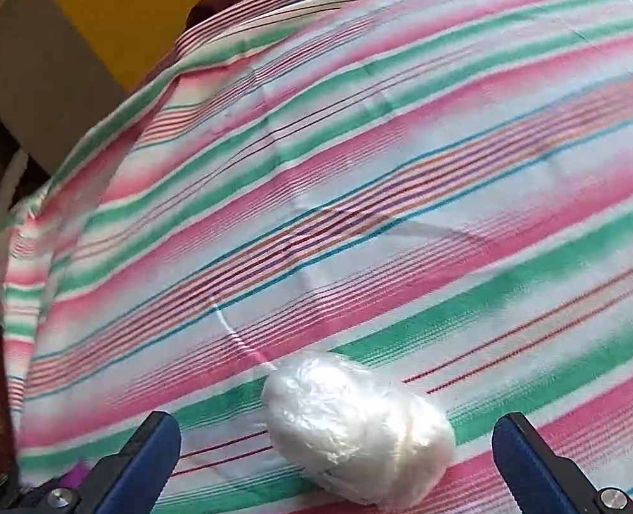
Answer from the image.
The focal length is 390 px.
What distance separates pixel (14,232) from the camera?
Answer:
Estimated at 402 millimeters.
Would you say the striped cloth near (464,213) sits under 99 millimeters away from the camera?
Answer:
no
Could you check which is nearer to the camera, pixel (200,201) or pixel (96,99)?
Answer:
The nearer one is pixel (200,201).
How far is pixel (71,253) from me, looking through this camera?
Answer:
Approximately 282 millimeters.
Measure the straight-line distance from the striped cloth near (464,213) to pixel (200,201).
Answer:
approx 170 millimeters
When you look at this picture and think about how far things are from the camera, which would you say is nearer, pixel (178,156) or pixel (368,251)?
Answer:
It's pixel (368,251).
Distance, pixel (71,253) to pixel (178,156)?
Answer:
I'd say 121 millimeters.
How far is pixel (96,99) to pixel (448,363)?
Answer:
Somewhere around 1000 millimeters.
